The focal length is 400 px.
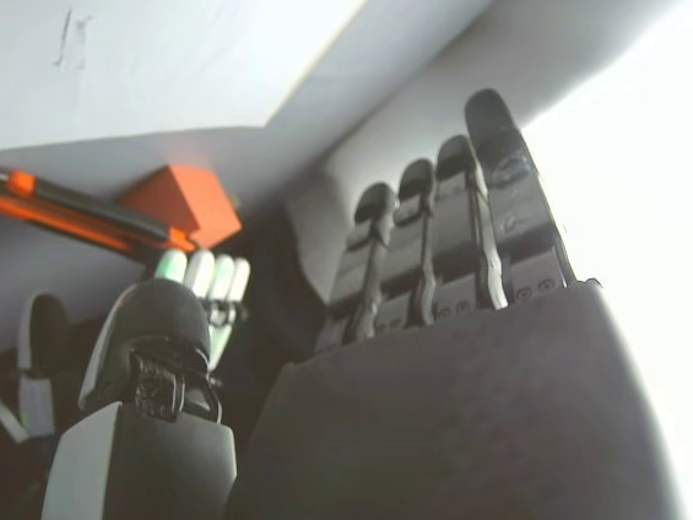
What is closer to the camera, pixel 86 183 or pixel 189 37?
pixel 189 37

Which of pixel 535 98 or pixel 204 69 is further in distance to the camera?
pixel 535 98

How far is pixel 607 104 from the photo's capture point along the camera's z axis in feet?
0.994

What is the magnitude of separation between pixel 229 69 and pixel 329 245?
337 millimetres

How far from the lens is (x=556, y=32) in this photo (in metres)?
0.309

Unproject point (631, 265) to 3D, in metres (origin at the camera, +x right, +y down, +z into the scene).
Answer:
(0.247, 0.005, 0.336)

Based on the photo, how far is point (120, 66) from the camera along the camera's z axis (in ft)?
0.666

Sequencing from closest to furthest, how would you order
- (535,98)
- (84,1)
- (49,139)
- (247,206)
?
(84,1) < (49,139) < (535,98) < (247,206)

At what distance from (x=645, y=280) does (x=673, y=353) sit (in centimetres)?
7.2

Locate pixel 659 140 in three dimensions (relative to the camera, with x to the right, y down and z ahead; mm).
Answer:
(236, -90, 291)

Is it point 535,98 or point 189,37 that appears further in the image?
point 535,98

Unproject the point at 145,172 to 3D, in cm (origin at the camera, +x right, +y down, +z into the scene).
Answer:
(-15.5, -6.8, 32.2)

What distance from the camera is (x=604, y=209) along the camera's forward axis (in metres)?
0.333

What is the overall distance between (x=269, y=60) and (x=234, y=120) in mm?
65

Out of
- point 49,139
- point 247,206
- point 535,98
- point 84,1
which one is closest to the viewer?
point 84,1

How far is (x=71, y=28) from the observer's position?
0.556 ft

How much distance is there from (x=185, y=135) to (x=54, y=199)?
0.301 ft

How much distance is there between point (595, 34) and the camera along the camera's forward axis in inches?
11.48

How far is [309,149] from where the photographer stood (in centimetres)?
44.8

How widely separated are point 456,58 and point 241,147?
210 millimetres

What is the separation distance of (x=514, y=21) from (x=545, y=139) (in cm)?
9.8

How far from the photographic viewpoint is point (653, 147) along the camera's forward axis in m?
0.295

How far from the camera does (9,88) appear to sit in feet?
0.601
